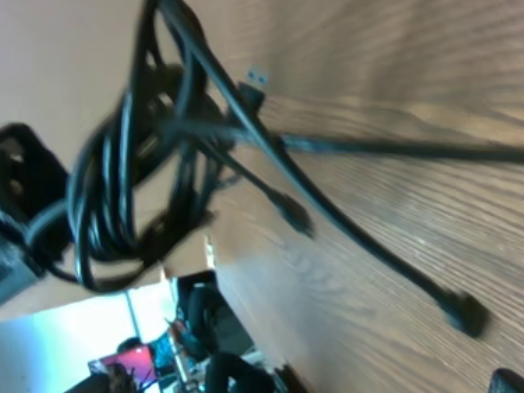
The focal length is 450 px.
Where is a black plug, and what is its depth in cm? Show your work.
Location: (466, 310)
Edge pixels: (439, 297), (486, 324)
Apparent span = sqrt((486 - 439)^2 + (324 - 297)^2) = 54 px
True span ≈ 3.1 cm
Distance = focal length * true span / apparent span = 450 * 3.1 / 54 = 25.8 cm
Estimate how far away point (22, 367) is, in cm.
331.0
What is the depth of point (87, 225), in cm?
18.0
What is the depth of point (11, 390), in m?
3.311
